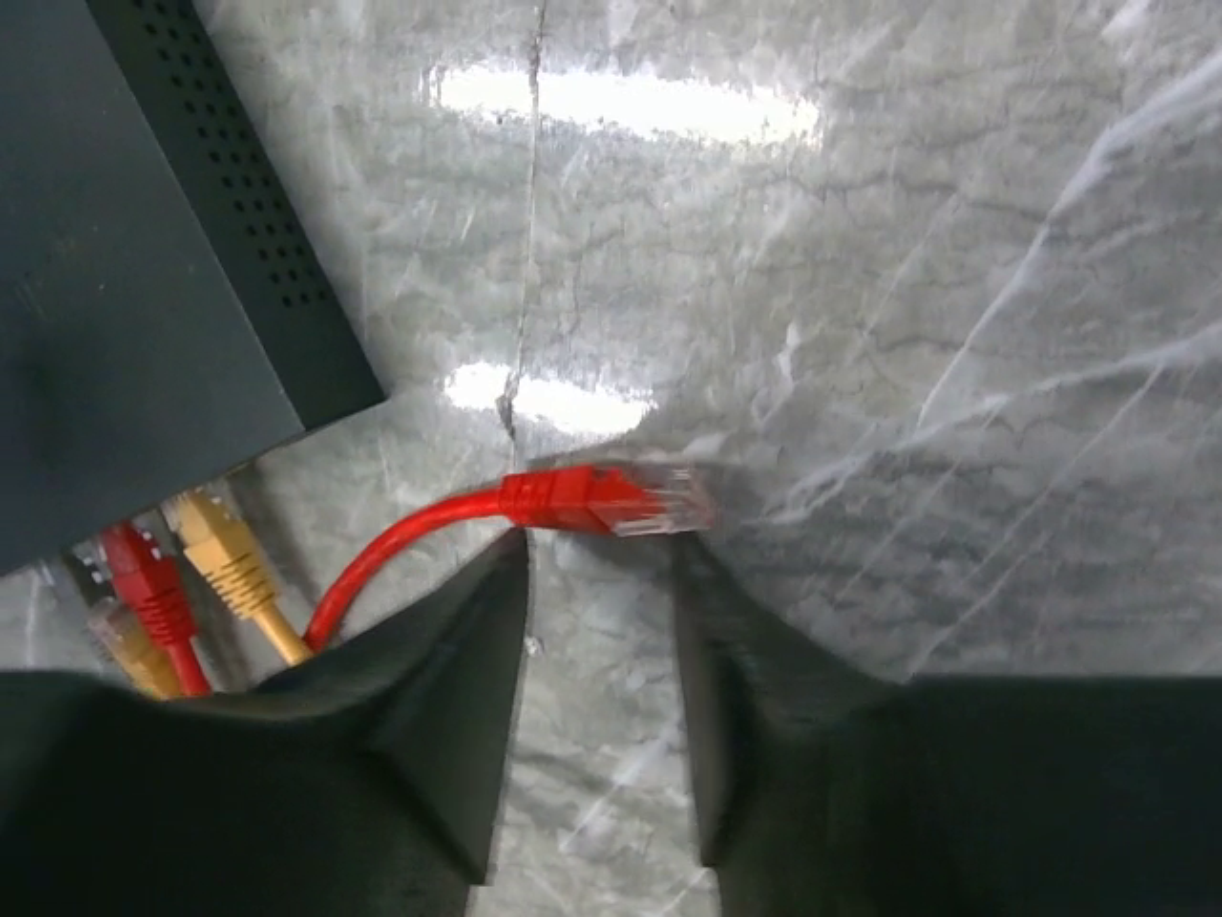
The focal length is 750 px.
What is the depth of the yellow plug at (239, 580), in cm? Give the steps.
Physical size ~ 1.2 cm
Edges: (222, 596), (262, 561)
Size in the image = sqrt((262 - 222)**2 + (596 - 561)**2) = 53 px
Depth = focal length * physical size / size in the image = 750 * 1.2 / 53 = 17.0 cm
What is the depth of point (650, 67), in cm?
12.5
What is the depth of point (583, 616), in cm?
16.5
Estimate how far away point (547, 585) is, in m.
0.166
